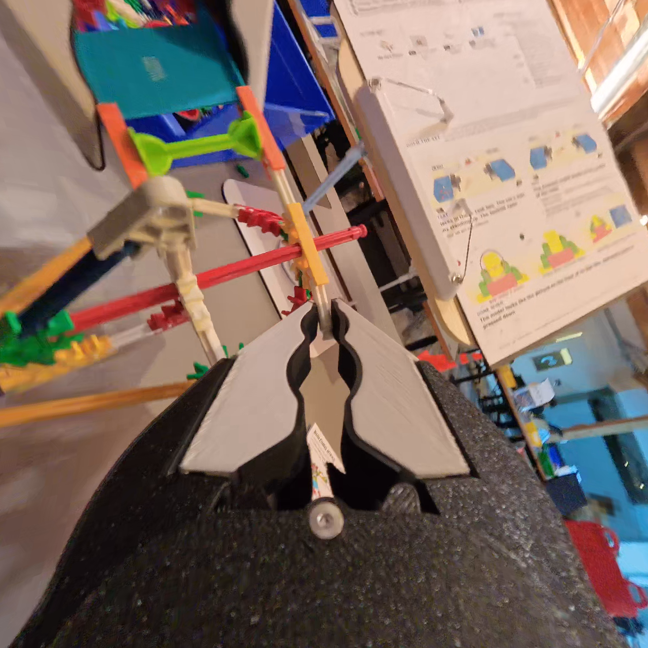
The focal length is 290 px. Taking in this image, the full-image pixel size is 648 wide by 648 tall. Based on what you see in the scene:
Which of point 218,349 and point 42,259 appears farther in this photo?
point 42,259

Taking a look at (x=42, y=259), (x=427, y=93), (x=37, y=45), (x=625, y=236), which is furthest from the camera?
(x=625, y=236)

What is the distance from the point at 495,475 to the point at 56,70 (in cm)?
17.6

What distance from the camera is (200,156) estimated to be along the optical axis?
286mm

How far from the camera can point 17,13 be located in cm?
9.1

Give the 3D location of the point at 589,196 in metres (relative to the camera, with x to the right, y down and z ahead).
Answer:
(0.306, -0.146, 0.340)

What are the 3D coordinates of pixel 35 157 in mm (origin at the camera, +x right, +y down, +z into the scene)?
(-180, -103, 190)

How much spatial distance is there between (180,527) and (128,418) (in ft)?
0.51

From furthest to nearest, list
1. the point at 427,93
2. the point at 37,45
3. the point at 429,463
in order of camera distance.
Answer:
the point at 427,93, the point at 37,45, the point at 429,463

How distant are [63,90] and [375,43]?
0.31 meters

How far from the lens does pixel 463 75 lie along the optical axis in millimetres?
319

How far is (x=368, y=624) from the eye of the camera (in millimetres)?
39

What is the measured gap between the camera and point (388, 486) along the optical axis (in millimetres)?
68

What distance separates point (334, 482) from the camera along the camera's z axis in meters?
0.28

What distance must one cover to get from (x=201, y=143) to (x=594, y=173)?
17.38 inches

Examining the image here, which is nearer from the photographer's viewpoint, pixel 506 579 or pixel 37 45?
pixel 506 579

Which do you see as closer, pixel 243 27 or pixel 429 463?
pixel 429 463

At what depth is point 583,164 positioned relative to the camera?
0.34 meters

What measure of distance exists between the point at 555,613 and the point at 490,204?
1.126ft

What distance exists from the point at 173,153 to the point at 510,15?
18.01 inches

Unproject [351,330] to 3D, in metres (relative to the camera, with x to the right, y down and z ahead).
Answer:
(0.010, 0.003, 0.110)

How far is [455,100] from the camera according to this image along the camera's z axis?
313 millimetres

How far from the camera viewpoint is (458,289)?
0.28m
